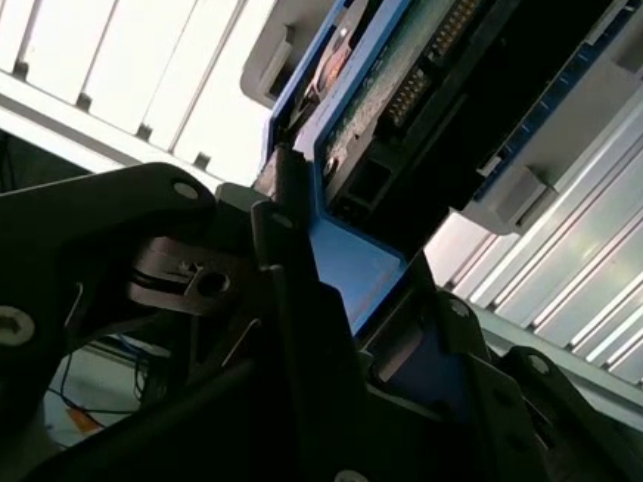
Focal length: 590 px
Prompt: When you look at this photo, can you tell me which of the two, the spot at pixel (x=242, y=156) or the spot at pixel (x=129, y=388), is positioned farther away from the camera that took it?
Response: the spot at pixel (x=129, y=388)

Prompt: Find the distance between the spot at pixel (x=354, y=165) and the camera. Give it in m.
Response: 0.135 metres

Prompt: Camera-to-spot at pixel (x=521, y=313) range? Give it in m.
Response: 0.445 metres

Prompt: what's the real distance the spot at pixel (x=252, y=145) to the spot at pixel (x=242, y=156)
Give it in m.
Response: 0.010 metres

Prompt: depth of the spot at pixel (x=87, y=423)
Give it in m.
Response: 1.417 metres

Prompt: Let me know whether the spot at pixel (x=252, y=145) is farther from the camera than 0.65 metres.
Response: nope

